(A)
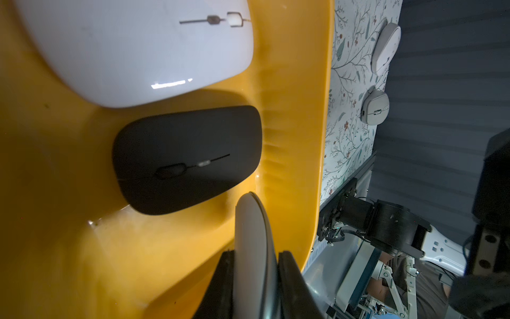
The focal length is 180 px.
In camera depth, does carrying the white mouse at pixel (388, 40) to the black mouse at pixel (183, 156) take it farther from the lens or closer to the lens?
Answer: Closer
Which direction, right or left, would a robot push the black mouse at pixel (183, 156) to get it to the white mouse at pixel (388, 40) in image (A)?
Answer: Right
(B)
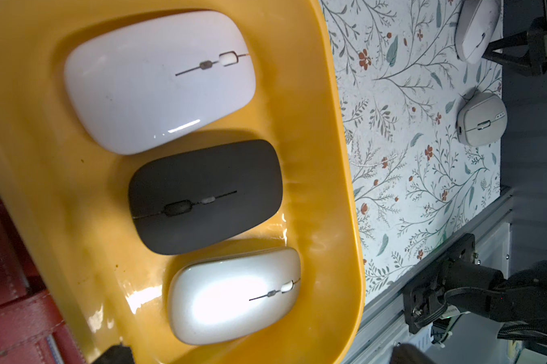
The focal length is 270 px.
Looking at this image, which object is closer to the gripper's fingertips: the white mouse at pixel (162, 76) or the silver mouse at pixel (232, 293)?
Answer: The silver mouse
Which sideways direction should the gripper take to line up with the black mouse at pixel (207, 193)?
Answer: Left
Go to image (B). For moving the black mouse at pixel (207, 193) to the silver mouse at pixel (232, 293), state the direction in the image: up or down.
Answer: Down
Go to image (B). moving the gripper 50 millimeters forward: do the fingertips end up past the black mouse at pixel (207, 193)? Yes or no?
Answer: No
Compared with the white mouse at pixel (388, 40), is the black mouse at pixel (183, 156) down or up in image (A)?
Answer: Down
